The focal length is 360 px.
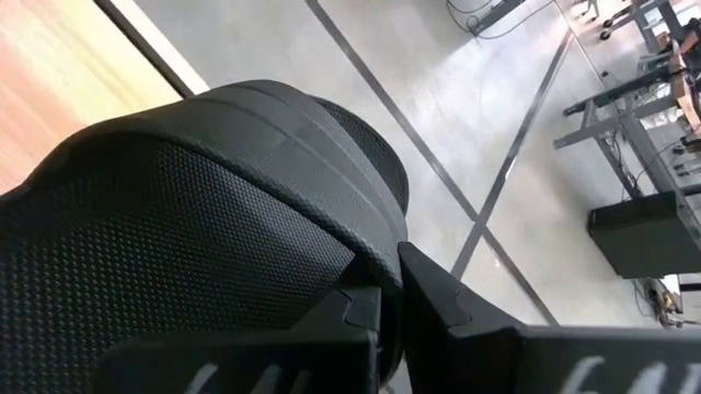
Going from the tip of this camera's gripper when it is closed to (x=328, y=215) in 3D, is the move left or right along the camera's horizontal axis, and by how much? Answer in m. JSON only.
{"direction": "left", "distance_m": 0.017}

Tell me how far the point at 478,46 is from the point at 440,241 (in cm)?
163.9

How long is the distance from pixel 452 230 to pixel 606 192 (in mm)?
2387

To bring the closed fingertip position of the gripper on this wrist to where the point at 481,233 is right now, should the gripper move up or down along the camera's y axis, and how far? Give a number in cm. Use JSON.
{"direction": "down", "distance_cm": 18.0}

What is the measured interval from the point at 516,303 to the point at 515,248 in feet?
1.062

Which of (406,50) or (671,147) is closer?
(406,50)

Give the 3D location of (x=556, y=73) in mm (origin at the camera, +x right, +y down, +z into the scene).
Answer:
(1923, -1193, 3398)

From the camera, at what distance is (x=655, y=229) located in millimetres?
2520

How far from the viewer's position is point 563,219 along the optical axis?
2634mm

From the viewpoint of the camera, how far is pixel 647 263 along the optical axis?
272.7 centimetres

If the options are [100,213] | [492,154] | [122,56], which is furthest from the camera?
[492,154]

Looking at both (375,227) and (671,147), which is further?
(671,147)

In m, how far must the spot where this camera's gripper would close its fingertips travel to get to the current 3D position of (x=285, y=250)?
0.042

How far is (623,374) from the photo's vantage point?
37 millimetres

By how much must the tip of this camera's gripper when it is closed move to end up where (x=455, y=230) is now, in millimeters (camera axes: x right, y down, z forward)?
(487, 149, 1702)

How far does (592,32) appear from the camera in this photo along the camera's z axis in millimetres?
4151

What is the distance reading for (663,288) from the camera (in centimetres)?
334.3

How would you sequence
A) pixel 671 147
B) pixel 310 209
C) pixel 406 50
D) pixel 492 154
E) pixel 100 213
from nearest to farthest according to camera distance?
pixel 310 209 → pixel 100 213 → pixel 406 50 → pixel 492 154 → pixel 671 147

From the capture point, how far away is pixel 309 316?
0.208 ft

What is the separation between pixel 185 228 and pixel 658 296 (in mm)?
4327

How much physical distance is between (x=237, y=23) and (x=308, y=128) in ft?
4.906

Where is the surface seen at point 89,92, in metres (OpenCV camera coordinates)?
(-0.143, -0.056, 0.188)

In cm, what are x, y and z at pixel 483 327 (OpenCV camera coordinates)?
(2.1, 2.2, 5.9)

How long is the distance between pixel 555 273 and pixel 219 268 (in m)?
2.633

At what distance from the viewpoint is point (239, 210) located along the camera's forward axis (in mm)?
125

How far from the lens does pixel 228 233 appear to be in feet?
0.397
